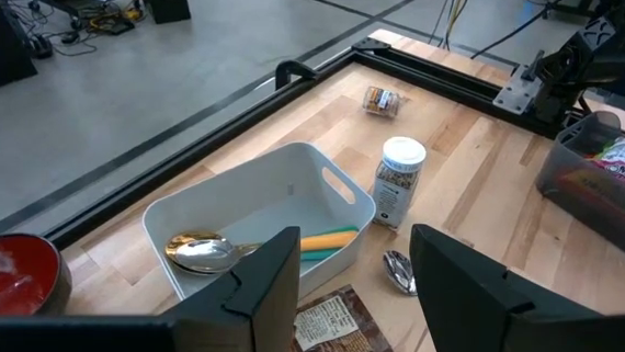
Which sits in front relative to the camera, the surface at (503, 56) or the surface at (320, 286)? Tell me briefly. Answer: The surface at (320, 286) is nearer the lens.
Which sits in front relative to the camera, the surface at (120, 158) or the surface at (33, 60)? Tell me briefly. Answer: The surface at (120, 158) is nearer the lens.
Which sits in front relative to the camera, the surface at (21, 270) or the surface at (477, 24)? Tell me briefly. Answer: The surface at (21, 270) is nearer the lens.
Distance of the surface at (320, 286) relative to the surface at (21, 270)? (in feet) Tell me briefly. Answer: approx 0.9 feet
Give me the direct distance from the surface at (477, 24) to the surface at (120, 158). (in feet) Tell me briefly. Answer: Roughly 10.0 feet in a straight line.
